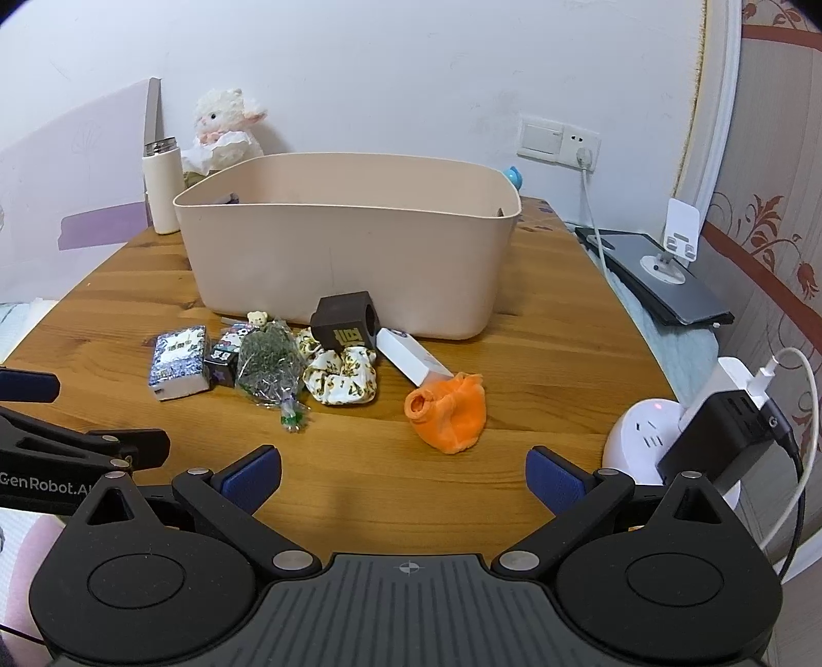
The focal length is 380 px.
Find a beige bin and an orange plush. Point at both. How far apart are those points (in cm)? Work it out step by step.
Beige bin: pixel (348, 267), depth: about 28.5 cm
Orange plush: pixel (448, 418), depth: about 24.8 cm
Gap in the image plane: about 13.2 cm
Depth gap = 28.5 - 24.8 = 3.7 cm
Straight-line distance = sqrt(gap in the image plane^2 + depth gap^2) = sqrt(13.2^2 + 3.7^2) = 13.7 cm
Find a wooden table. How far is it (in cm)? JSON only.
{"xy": [359, 481], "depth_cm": 22.9}
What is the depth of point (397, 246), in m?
0.270
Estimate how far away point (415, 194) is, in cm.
43.5
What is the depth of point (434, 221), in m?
0.254
